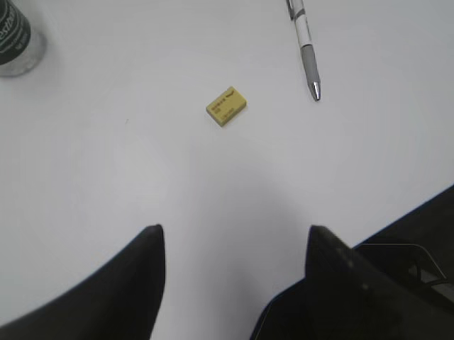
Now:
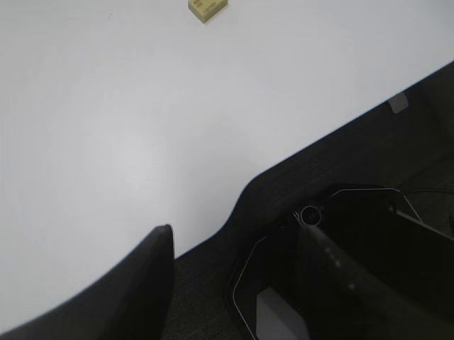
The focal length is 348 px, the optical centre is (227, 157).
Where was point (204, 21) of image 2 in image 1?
[222, 125]
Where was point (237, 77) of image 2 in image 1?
[257, 185]
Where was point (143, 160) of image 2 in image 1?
hidden
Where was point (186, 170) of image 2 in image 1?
[202, 289]
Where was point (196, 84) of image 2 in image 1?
[214, 193]
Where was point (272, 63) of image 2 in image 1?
[292, 169]
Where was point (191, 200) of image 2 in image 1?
[208, 324]
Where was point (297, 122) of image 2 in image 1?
hidden
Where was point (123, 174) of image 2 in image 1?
hidden
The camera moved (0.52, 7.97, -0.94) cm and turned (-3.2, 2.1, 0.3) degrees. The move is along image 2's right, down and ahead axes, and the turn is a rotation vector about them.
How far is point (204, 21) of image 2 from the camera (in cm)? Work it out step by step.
In image 1: (222, 125)
Lens distortion: small
With the camera's turn undone = (222, 125) rotated by (3.2, -2.1, -0.3) degrees = (209, 105)
Shift in y = 105 - 21 = 84 px
Pixels from centre = 105 - 157 = -52 px
Depth = (focal length × move down - pixels from centre × move ahead) / shift = (348 × 7.97 - (-52) × (-0.94)) / 84 = (2773.56 - 48.88) / 84 = 2724.68 / 84 = 32.4 cm
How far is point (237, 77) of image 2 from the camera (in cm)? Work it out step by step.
In image 1: (257, 185)
Lens distortion: small
With the camera's turn undone = (257, 185) rotated by (3.2, -2.1, -0.3) degrees = (244, 165)
Shift in y = 165 - 77 = 88 px
Pixels from centre = 165 - 157 = 8 px
Depth = (focal length × move down - pixels from centre × move ahead) / shift = (348 × 7.97 - 8 × (-0.94)) / 88 = (2773.56 - (-7.52)) / 88 = 2781.08 / 88 = 31.6 cm
